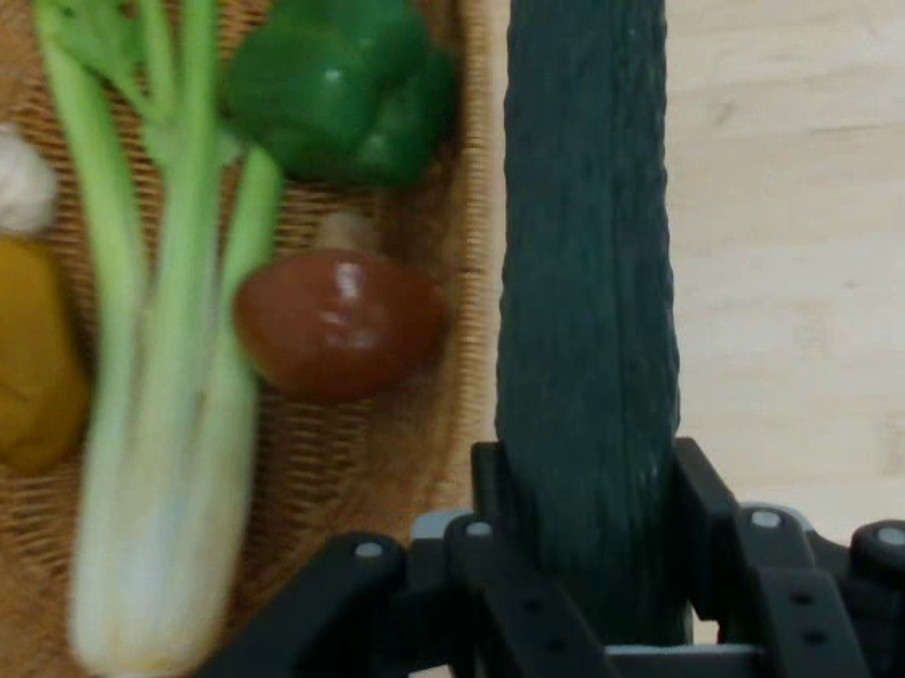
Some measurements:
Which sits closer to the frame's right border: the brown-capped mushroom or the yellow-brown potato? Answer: the brown-capped mushroom
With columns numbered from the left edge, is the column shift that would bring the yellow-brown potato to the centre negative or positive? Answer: positive
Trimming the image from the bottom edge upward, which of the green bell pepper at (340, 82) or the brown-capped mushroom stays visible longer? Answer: the green bell pepper
